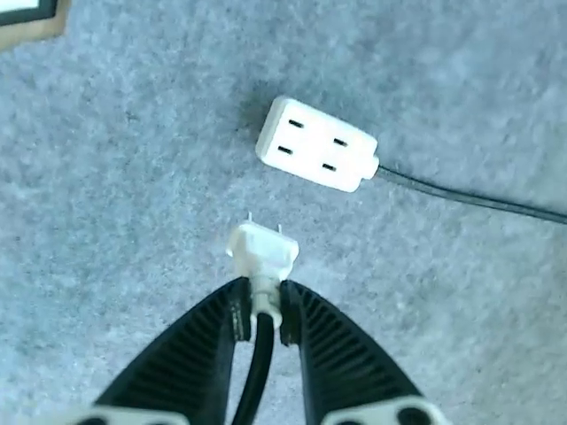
extra depth of the spot at (293, 388) over the two-way outlet block at (317, 157): 71 mm
depth of the white two-prong plug at (263, 248): 133 mm
the grey short-pile carpet at (106, 133) range from camera: 176 mm
